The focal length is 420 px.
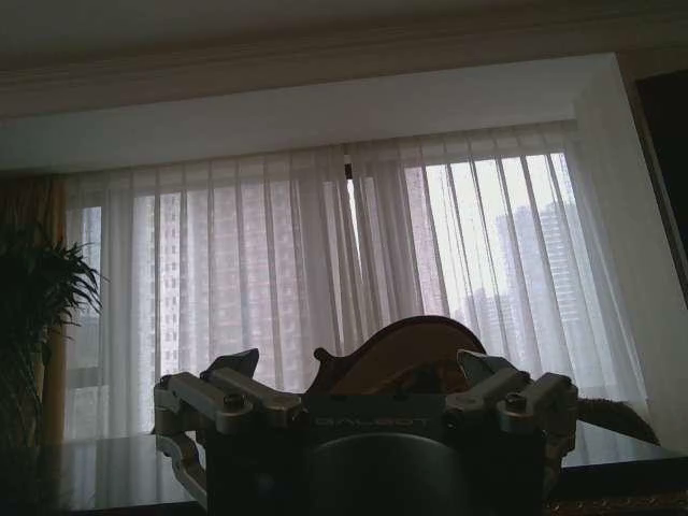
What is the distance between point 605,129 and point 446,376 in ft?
4.98

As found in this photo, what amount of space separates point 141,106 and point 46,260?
2.904 ft

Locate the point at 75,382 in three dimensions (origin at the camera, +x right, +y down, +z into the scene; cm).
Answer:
(-167.9, 77.1, 265.1)

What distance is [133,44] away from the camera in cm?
201.6

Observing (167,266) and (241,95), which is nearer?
(241,95)

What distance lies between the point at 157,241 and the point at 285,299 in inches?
37.59

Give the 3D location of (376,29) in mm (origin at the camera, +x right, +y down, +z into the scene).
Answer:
(179, -1129, 2039)

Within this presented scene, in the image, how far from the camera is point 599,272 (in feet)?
8.72

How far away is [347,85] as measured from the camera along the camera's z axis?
2.09 meters

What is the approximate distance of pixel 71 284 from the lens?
7.368 feet

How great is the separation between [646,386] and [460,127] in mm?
1762

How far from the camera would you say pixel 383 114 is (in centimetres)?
242.7

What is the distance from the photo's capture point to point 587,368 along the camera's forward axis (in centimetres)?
252.6

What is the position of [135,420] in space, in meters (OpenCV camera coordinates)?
(-1.245, 0.977, 2.551)

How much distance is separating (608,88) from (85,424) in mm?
3495

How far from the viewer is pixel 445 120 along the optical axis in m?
2.58

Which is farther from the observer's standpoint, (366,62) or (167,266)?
(167,266)

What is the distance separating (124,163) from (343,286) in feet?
5.41

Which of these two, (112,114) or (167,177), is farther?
(167,177)

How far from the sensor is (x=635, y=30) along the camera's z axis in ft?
6.59

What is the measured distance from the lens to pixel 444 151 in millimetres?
2892
